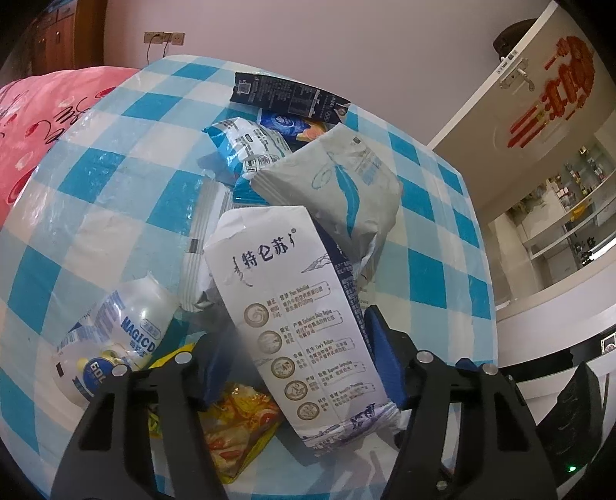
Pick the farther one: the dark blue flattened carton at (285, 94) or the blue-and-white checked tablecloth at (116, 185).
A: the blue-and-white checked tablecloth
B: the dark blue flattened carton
B
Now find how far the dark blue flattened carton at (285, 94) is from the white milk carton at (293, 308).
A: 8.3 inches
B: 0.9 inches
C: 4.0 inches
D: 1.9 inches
A
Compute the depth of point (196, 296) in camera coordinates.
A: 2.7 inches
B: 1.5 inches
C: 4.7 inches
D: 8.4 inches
C
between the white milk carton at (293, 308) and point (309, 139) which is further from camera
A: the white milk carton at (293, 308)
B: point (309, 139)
B
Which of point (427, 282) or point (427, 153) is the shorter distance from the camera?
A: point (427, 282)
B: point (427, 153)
A
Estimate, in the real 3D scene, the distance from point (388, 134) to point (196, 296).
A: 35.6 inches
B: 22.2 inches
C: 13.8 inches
C
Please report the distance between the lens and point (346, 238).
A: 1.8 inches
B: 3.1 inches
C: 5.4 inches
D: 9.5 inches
C
